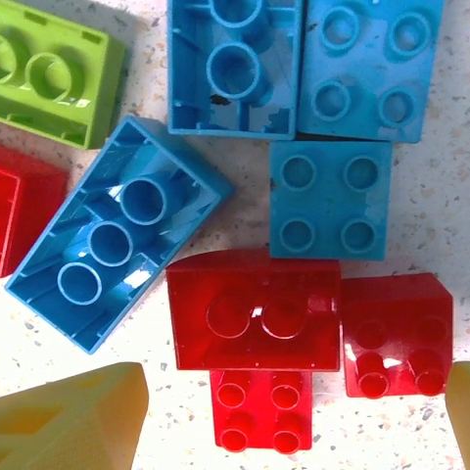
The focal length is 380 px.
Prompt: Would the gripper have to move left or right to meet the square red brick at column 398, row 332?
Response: Right

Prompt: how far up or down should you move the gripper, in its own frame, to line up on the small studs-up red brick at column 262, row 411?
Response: 1.1 inches down

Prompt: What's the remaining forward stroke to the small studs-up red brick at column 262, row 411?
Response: About 0.5 inches

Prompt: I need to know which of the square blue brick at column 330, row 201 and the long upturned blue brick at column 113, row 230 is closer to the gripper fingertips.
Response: The square blue brick

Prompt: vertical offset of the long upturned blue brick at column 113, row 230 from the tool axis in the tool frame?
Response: 1.0 inches up

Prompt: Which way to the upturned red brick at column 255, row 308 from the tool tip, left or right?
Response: Left

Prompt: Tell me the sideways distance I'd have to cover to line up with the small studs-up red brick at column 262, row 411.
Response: 0.4 inches left

